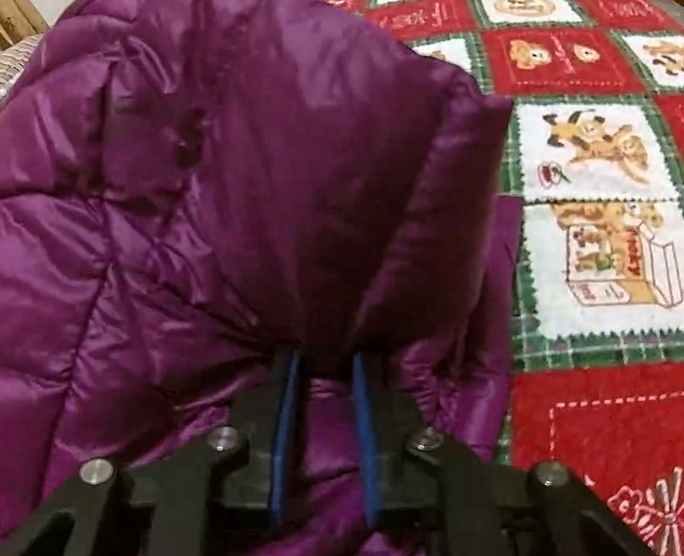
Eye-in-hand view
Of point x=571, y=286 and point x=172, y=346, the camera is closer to point x=172, y=346.
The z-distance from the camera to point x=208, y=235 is 4 inches.
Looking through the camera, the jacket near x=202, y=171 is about 5 inches away.
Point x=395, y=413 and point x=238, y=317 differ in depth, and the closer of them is point x=395, y=413.
